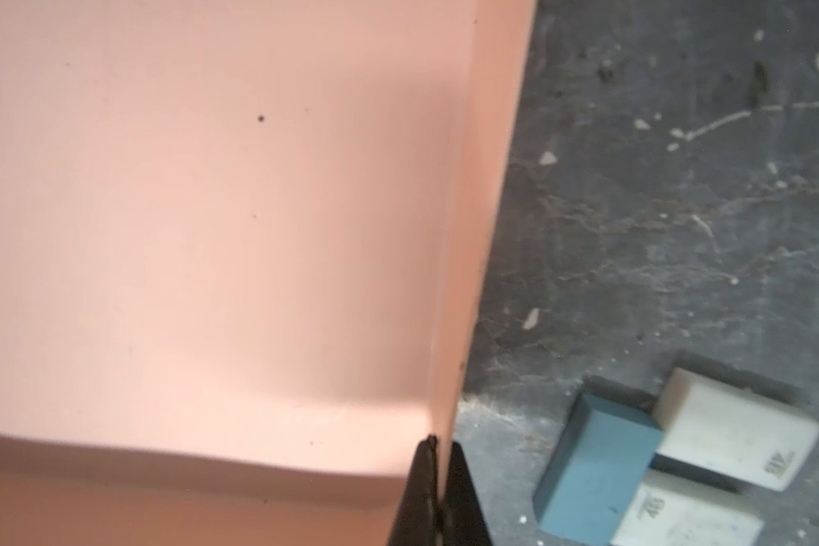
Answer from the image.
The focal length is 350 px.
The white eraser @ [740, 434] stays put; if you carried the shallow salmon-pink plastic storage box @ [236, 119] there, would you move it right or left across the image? Right.
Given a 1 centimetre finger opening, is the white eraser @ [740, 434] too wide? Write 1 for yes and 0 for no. 1
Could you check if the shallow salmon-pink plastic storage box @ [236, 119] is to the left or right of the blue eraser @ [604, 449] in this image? Left.
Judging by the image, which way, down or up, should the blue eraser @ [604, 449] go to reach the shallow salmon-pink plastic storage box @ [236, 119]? Up.
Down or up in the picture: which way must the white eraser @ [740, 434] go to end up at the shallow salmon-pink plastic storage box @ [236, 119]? Up.
